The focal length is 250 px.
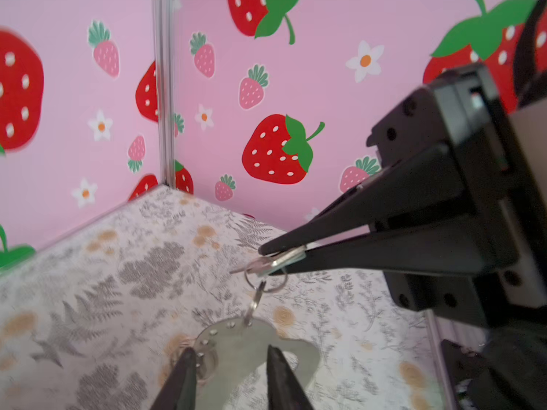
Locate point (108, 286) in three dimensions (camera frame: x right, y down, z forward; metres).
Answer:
(-0.293, 0.136, 0.388)

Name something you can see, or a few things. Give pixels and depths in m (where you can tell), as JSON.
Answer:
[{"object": "silver key", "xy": [289, 257], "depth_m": 0.109}, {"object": "small silver ring", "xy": [266, 280]}]

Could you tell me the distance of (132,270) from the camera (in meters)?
0.429

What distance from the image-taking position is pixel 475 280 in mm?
121

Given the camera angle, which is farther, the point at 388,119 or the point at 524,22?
the point at 524,22

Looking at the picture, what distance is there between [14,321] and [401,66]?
76.2 cm

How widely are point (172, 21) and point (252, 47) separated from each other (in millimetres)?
222

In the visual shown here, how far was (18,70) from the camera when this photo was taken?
351mm

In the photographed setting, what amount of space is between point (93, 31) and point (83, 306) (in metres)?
0.490

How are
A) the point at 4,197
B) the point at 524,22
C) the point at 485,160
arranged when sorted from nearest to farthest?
the point at 485,160 < the point at 4,197 < the point at 524,22

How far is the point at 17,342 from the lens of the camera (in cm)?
27.9

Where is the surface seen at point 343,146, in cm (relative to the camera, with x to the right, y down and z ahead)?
(15.0, -12.1, 59.7)

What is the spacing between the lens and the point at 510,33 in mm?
464

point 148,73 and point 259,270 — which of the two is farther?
point 148,73

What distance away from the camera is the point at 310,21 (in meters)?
0.524

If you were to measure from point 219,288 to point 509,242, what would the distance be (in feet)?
1.354

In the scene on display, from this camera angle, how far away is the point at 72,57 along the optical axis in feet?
1.397

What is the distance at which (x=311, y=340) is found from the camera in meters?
0.403
